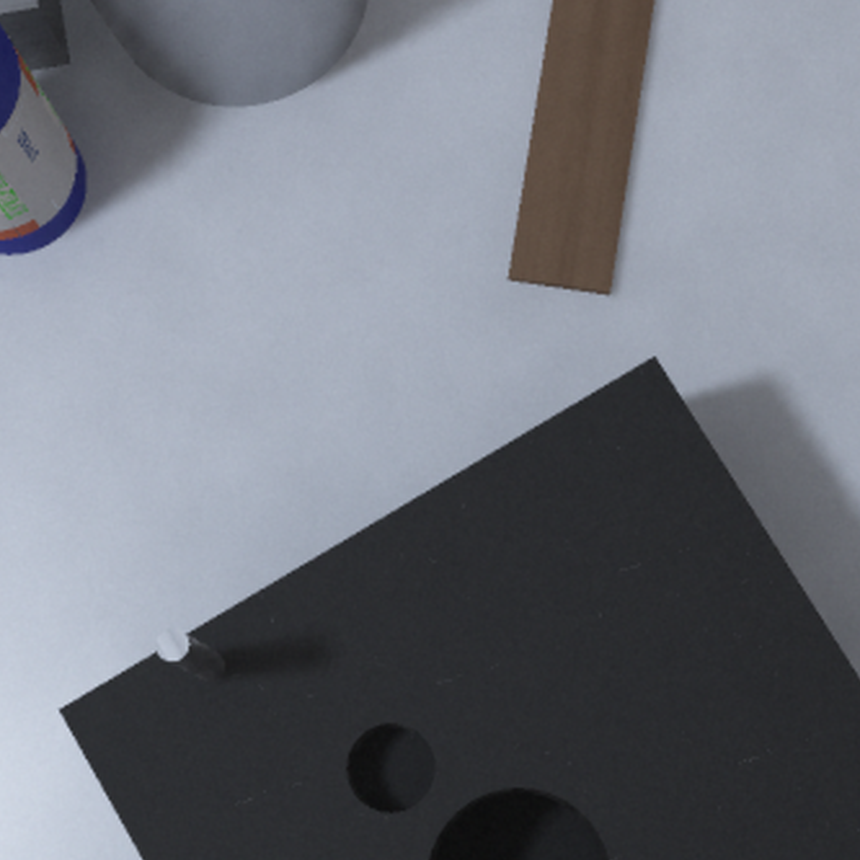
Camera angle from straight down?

about 12°

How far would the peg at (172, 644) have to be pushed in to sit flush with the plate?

about 5 centimetres

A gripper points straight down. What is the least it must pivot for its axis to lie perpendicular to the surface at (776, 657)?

about 0°

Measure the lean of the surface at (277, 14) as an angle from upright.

about 2°

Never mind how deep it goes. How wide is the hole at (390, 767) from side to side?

about 2 centimetres

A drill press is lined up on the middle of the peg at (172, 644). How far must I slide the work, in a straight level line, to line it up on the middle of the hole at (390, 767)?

about 5 centimetres

